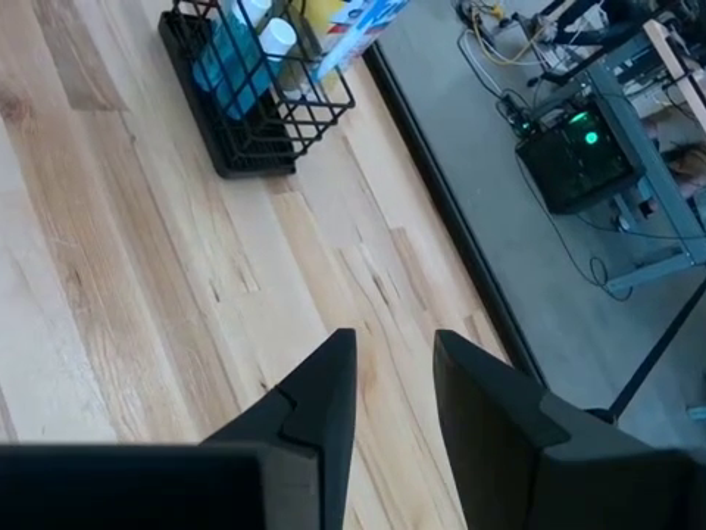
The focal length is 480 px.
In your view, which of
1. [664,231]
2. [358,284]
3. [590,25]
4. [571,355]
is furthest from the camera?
[590,25]

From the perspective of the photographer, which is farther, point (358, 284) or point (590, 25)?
point (590, 25)

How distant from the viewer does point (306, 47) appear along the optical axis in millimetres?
400

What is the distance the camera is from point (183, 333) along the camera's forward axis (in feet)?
1.06

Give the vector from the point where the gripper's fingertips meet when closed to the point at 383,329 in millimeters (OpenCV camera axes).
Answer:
(18, 40, 332)

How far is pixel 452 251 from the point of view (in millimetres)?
556

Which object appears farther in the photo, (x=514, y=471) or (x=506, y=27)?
(x=506, y=27)

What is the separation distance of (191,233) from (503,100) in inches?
124.41

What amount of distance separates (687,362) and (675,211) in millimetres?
1356

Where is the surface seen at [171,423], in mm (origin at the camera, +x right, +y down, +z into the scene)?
(-113, 99, 295)

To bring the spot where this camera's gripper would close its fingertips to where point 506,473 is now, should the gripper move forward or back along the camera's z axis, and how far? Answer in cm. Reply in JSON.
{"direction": "back", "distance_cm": 4.2}

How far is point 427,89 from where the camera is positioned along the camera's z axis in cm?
255.1

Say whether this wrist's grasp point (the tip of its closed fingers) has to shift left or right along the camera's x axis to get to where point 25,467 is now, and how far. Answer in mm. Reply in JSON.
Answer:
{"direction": "left", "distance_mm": 34}

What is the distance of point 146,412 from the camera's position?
0.949ft

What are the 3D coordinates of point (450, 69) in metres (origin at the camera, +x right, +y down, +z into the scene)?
(0.581, -1.157, 2.829)

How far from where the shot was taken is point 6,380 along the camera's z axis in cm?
25.2

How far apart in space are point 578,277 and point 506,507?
304.8 cm

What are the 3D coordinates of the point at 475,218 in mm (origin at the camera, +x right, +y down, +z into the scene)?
(603, -227, 2347)

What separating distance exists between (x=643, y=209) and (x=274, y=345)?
10.448ft

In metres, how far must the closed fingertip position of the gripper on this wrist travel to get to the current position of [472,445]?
0.03

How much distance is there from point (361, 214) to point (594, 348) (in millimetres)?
2537

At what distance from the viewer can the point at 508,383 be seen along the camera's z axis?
76 millimetres

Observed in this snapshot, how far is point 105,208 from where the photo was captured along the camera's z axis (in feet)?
1.05

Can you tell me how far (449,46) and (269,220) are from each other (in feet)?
9.62

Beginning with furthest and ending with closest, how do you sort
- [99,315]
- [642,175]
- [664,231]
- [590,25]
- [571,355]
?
1. [590,25]
2. [664,231]
3. [642,175]
4. [571,355]
5. [99,315]

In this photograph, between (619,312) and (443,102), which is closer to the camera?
(443,102)

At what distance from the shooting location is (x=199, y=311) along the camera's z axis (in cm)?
33.5
